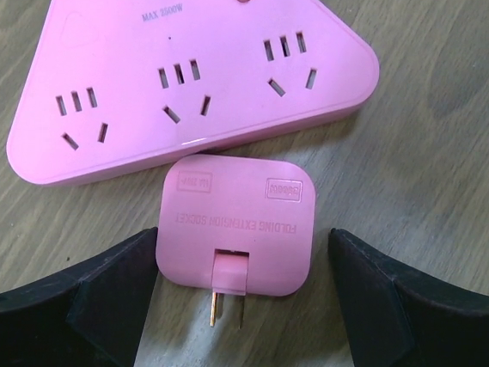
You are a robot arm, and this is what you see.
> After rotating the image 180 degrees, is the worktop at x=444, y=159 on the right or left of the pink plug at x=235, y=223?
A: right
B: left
B
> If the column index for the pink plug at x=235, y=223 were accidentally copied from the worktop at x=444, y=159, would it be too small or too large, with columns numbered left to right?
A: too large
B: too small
A
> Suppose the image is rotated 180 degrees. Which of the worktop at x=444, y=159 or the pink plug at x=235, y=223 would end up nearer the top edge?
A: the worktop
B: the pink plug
B
